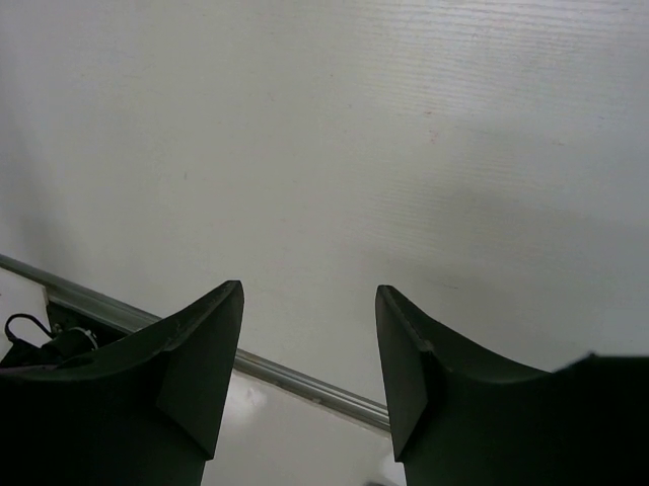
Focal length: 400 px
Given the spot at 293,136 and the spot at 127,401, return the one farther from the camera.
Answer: The spot at 293,136
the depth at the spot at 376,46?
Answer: ~31.2 cm
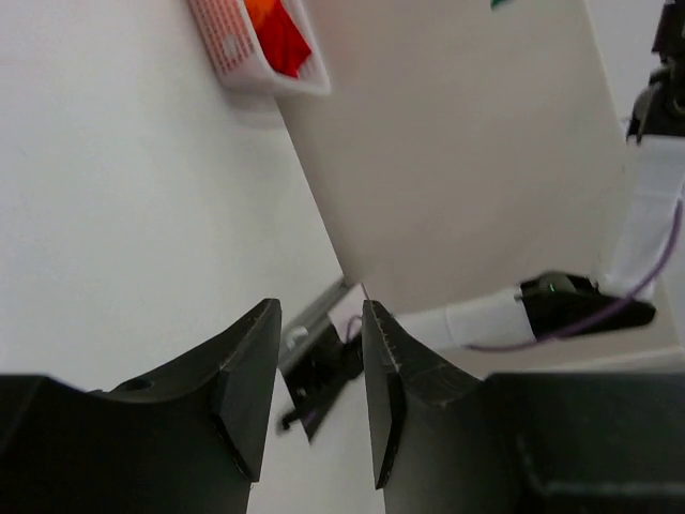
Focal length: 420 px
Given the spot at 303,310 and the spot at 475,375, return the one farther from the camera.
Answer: The spot at 475,375
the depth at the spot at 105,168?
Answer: ~43.4 cm
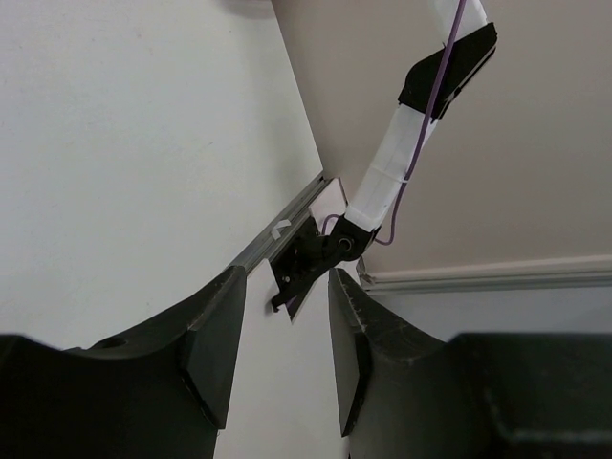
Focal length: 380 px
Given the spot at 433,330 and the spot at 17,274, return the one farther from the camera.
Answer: The spot at 433,330
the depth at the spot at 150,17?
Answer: ~43.9 cm
